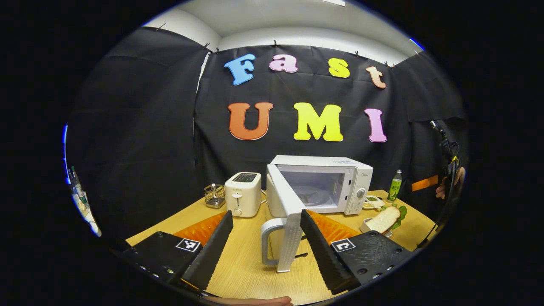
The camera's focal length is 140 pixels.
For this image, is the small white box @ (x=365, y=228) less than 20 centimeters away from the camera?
No
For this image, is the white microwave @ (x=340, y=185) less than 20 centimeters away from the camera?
No
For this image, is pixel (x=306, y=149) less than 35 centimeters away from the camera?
No
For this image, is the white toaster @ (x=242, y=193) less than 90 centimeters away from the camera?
Yes
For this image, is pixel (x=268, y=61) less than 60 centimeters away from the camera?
No
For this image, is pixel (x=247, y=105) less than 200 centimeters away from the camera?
Yes
